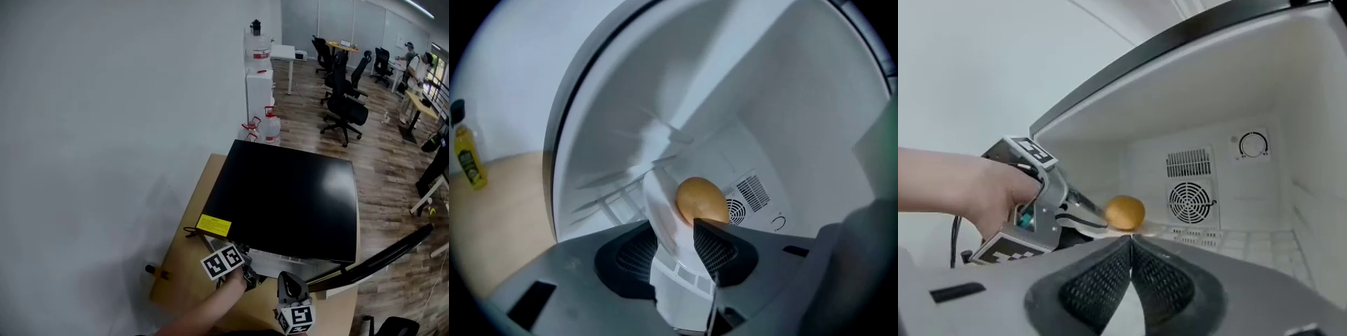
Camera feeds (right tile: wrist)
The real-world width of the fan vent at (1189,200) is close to 3.1 in.
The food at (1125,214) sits 9.8 in from the camera.
